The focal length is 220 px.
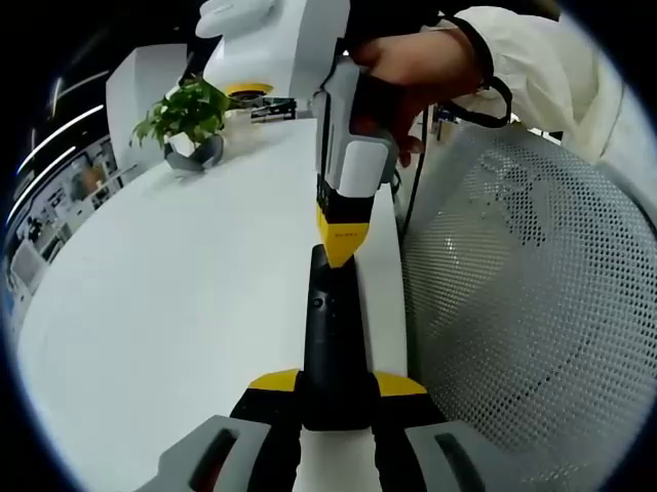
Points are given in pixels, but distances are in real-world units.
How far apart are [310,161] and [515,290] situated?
43.7 centimetres

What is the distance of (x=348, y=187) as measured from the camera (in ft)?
0.337

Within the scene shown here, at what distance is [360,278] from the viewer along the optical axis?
185 millimetres

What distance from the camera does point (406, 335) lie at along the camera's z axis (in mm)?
144

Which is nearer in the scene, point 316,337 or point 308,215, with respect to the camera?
point 316,337

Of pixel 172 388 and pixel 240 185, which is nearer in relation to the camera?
pixel 172 388

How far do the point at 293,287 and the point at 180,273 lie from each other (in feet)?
0.442

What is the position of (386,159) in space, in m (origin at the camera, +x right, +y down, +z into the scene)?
(0.023, -0.050, 0.094)

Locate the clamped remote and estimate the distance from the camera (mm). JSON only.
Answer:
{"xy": [331, 338], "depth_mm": 128}

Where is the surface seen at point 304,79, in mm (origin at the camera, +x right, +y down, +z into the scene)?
(-18, -97, 83)

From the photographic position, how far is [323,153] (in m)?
0.128

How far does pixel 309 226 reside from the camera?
243mm

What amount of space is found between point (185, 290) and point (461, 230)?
0.860 ft

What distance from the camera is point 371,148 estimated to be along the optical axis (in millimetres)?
88

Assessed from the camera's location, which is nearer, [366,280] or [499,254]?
[499,254]

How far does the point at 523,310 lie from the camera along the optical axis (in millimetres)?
94

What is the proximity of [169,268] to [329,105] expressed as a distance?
0.232 meters

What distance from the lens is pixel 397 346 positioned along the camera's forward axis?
0.452 ft
